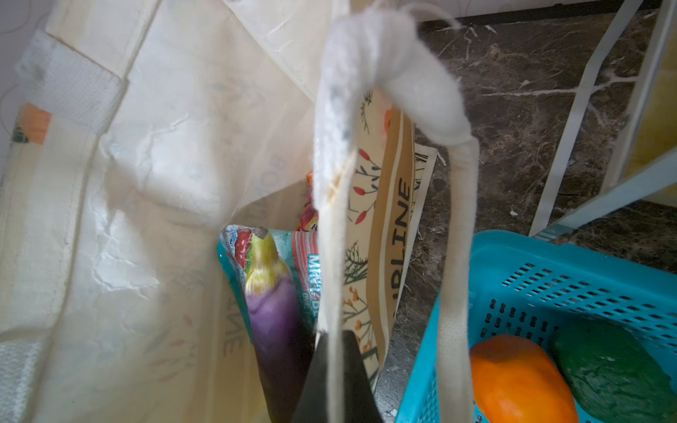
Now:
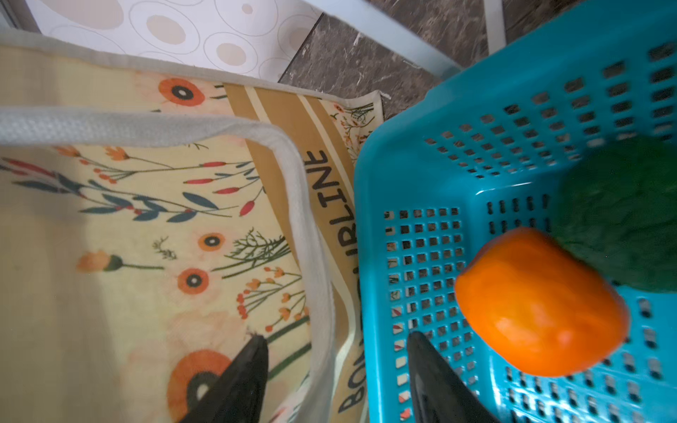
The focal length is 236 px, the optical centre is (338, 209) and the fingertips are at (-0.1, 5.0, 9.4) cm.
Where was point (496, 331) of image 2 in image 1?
[510, 414]
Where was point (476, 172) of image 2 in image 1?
[509, 281]
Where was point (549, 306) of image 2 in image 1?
[555, 415]
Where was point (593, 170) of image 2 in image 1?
[609, 343]
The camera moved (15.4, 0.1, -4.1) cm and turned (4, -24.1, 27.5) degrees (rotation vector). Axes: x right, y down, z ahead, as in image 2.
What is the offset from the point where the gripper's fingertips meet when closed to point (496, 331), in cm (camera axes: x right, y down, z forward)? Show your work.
In image 1: (510, 414)
Lens distortion: small
With the camera's turn undone = (510, 414) rotated by (-4, 24.1, -27.5) degrees = (989, 399)
Parallax in x = 989 − 496 = 493 px
Pixels from centre = 989 − 338 = 651 px
Depth = (focal length × move right − pixels from centre × move ahead) / parallax = (236 × 15.4 − 651 × (-4.1)) / 493 = (3634.4 − (-2669.1)) / 493 = 6303.5 / 493 = 12.8 cm
Right of the camera ≈ 8.6 cm
Down from the camera ≈ 6.2 cm
From the fingertips = (right, down, depth) − fingertips = (8.6, 6.2, 12.8) − (-0.1, 5.0, 9.4) = (8.7, 1.2, 3.4) cm
Between the fingers? no
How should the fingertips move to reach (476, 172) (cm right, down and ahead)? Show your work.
In image 1: (509, 281)
Lens distortion: small
With the camera's turn undone = (509, 281) rotated by (-4, 24.1, -27.5) degrees = (787, 170)
Parallax in x = 787 − 476 = 311 px
Pixels from centre = 787 − 338 = 449 px
Depth = (focal length × move right − pixels from centre × move ahead) / parallax = (236 × 15.4 − 449 × (-4.1)) / 311 = (3634.4 − (-1840.9)) / 311 = 5475.3 / 311 = 17.6 cm
Right of the camera ≈ 10.3 cm
Down from the camera ≈ -2.6 cm
From the fingertips = (right, down, depth) − fingertips = (10.3, -2.6, 17.6) − (-0.1, 5.0, 9.4) = (10.4, -7.6, 8.2) cm
Between the fingers? no
